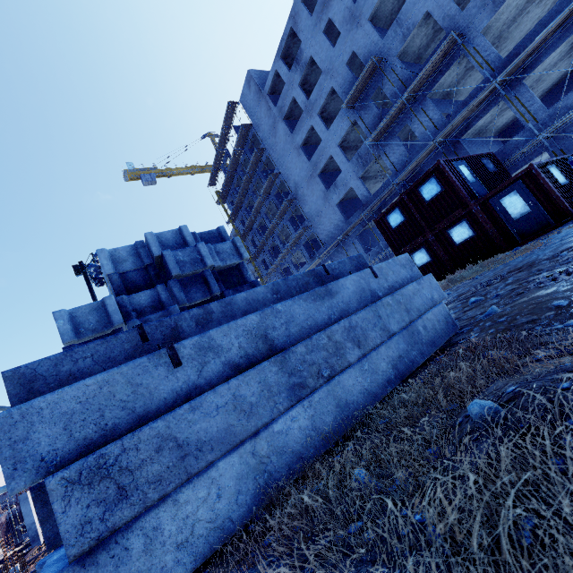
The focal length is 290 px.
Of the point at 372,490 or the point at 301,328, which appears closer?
the point at 372,490

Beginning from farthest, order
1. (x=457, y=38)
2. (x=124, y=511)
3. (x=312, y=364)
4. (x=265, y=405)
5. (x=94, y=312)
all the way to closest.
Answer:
(x=457, y=38)
(x=94, y=312)
(x=312, y=364)
(x=265, y=405)
(x=124, y=511)

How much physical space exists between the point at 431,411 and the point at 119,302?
3.40 metres

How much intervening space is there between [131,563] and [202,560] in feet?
1.13

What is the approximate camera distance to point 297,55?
28141 mm

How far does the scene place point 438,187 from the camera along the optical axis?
14.0 meters

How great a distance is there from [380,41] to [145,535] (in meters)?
29.3

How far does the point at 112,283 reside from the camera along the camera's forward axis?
11.8 feet

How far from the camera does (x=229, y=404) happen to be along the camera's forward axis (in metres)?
1.87

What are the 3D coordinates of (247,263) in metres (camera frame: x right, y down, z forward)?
(-6.41, -3.76, 47.16)

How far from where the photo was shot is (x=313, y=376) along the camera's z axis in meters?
2.26

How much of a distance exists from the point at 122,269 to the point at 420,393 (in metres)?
3.70

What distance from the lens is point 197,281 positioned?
3.96 m

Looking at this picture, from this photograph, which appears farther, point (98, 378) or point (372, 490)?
point (98, 378)

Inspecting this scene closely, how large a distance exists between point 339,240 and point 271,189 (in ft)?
44.1

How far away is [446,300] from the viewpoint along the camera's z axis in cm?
693

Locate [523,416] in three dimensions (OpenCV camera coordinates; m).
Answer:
(0.86, 0.47, 1.04)

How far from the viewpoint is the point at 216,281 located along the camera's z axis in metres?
4.13

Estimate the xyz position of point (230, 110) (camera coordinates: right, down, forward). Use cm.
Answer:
(-755, -2374, 3866)

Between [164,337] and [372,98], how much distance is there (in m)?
27.8

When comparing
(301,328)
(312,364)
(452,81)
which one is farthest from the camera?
(452,81)

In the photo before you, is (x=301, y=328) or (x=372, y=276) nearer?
(x=301, y=328)

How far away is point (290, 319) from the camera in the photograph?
2.46m
